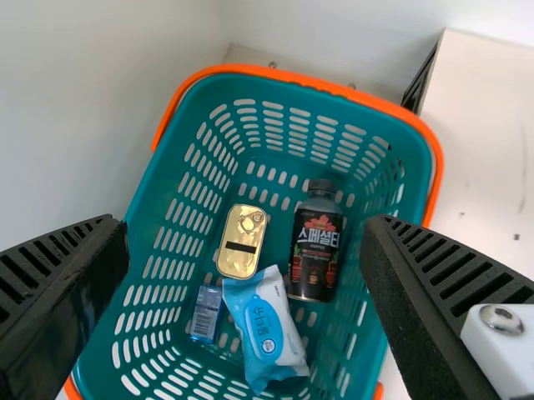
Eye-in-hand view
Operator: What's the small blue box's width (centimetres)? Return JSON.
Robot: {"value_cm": 3.7}
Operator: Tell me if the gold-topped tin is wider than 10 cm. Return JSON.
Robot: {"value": false}
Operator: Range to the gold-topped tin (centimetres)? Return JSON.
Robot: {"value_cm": 44.7}
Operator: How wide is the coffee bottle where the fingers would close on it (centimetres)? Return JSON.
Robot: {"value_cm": 6.2}
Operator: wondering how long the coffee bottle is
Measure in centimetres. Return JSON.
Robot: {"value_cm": 16.1}
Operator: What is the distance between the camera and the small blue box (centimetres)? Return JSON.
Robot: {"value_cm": 45.3}
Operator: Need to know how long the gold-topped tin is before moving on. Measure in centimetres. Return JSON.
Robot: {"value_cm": 10.1}
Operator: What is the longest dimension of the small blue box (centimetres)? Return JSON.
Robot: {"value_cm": 7.4}
